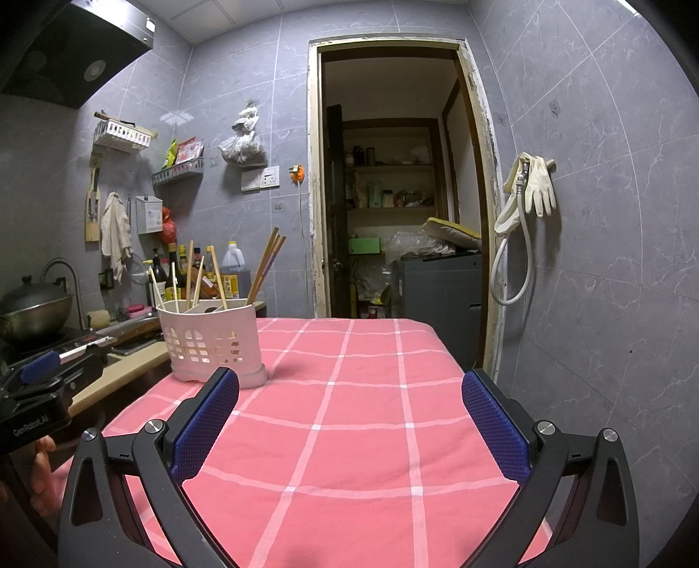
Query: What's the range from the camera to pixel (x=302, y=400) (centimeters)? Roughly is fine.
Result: 35cm.
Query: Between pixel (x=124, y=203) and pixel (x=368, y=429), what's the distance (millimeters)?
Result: 1203mm.
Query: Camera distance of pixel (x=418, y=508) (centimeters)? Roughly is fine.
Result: 15cm.
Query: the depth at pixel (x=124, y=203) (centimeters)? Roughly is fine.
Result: 79cm.
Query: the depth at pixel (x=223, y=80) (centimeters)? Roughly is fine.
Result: 93cm.
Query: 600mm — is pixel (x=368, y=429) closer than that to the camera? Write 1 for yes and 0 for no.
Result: 1
